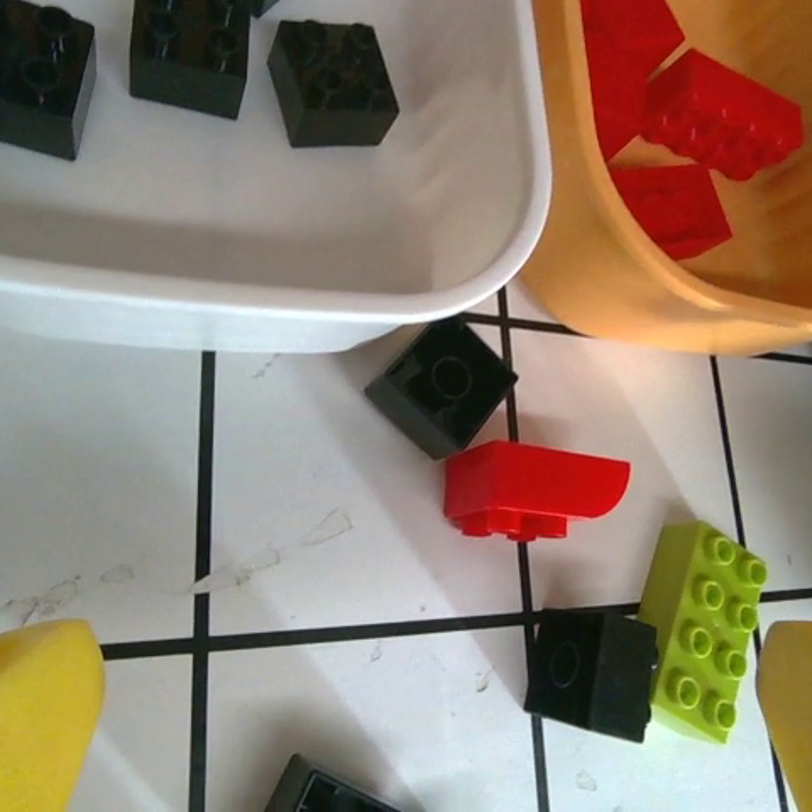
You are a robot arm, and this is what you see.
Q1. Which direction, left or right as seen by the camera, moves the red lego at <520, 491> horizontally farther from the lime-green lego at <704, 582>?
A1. left

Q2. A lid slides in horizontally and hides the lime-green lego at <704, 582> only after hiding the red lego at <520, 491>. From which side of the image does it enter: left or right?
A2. left

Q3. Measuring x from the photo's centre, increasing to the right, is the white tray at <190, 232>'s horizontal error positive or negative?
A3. negative

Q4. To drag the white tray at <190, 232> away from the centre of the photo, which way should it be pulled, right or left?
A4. left

